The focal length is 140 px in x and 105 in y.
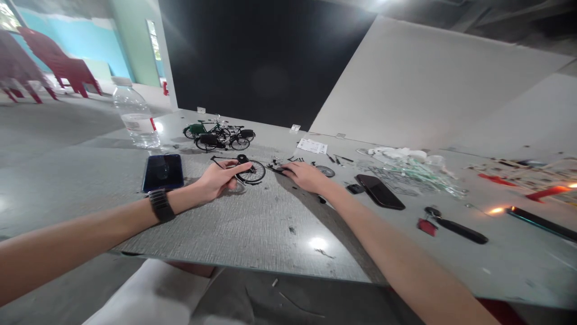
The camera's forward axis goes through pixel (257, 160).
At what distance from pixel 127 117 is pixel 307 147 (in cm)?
63.5

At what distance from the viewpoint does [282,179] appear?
1.307 feet

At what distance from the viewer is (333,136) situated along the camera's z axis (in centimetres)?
85.0

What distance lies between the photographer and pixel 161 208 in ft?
0.714

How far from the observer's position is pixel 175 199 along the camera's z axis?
9.11 inches

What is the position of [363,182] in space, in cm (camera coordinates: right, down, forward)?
(33.9, 9.4, 44.8)

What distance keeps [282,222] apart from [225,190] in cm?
14.8

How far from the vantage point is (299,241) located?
0.821ft

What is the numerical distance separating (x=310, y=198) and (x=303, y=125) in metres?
0.639

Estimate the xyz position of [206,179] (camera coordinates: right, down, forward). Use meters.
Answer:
(-0.094, 0.048, 0.260)

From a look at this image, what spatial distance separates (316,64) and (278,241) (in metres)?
0.870

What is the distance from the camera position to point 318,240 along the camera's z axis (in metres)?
0.259

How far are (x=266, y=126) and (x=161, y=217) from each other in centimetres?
72.3

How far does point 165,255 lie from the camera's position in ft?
0.660

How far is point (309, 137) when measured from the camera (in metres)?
0.770

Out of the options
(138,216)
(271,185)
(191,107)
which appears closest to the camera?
(138,216)

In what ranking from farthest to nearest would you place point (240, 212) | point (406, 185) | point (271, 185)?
point (406, 185) > point (271, 185) > point (240, 212)

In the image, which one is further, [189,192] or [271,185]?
[271,185]

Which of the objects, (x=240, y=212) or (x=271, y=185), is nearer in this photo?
(x=240, y=212)

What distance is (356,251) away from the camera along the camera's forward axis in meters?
0.254

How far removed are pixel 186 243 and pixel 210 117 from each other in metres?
0.809

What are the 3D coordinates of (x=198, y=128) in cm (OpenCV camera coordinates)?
(-19.7, -14.1, 46.8)
